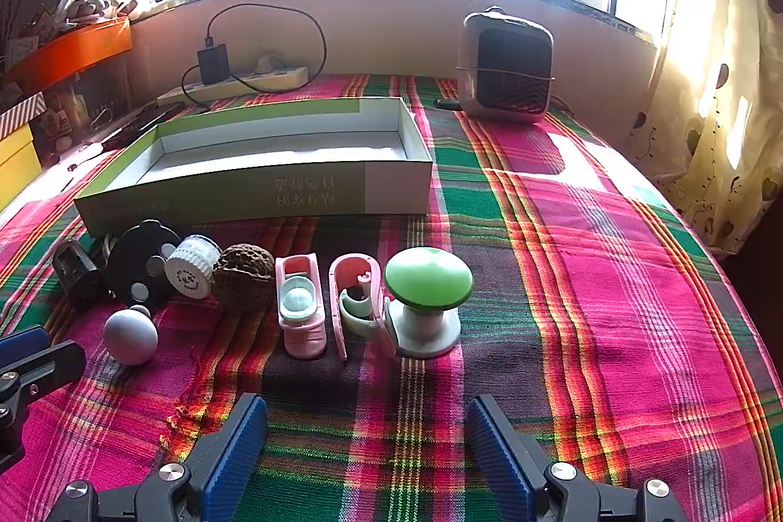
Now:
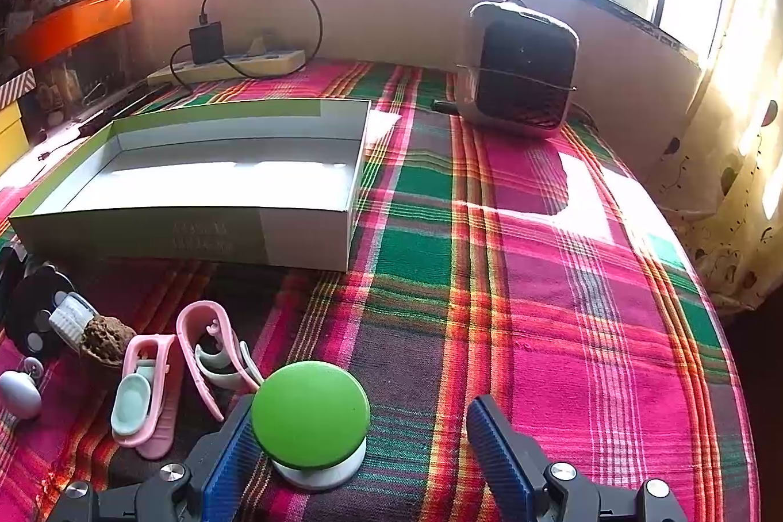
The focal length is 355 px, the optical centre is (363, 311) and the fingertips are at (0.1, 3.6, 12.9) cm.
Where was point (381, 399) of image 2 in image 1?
[486, 287]
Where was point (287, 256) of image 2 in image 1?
[383, 203]
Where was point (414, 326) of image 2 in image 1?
[489, 243]
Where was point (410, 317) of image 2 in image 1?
[484, 238]
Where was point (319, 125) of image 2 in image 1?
[358, 119]
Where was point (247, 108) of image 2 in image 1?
[289, 108]
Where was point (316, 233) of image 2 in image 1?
[408, 181]
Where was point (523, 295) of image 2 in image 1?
[554, 223]
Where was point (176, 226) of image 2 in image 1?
[281, 183]
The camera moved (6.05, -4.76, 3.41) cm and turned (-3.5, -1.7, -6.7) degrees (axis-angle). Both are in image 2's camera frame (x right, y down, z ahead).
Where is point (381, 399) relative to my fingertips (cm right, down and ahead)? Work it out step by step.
In image 1: (486, 287)
Lens distortion: small
Corrected for the turn = (486, 287) rotated by (3.5, 1.7, 6.7) degrees = (502, 280)
Parallax in x = 502 − 381 = 121 px
Pixels from centre = 502 − 363 = 139 px
Depth = (focal length × move right − pixels from centre × move ahead) ÷ parallax = (355 × 6.05 − 139 × 3.41) ÷ 121 = (2147.75 − 473.99) ÷ 121 = 1673.76 ÷ 121 = 13.8 cm
Right of the camera = (x − centre x) × depth ÷ focal length = (381 − 363) × 13.8 ÷ 355 = 0.7 cm
Down from the camera = (y − centre y) × depth ÷ focal length = (399 − 311) × 13.8 ÷ 355 = 3.4 cm
From the fingertips = (right, down, depth) − fingertips = (0.7, 3.4, 13.8) − (0.1, 3.6, 12.9) = (0.6, -0.2, 0.9) cm
Between the fingers? maybe
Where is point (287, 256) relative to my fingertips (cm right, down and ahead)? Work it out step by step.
In image 1: (383, 203)
Lens distortion: small
Corrected for the turn = (383, 203) rotated by (3.5, 1.7, 6.7) degrees = (408, 182)
Parallax in x = 408 − 287 = 121 px
Pixels from centre = 408 − 363 = 45 px
Depth = (focal length × move right − pixels from centre × move ahead) ÷ parallax = (355 × 6.05 − 45 × 3.41) ÷ 121 = (2147.75 − 153.45) ÷ 121 = 1994.3 ÷ 121 = 16.5 cm
Right of the camera = (x − centre x) × depth ÷ focal length = (287 − 363) × 16.5 ÷ 355 = -3.5 cm
Down from the camera = (y − centre y) × depth ÷ focal length = (256 − 311) × 16.5 ÷ 355 = -2.6 cm
From the fingertips = (right, down, depth) − fingertips = (-3.5, -2.6, 16.5) − (0.1, 3.6, 12.9) = (-3.6, -6.2, 3.6) cm
Between the fingers? no
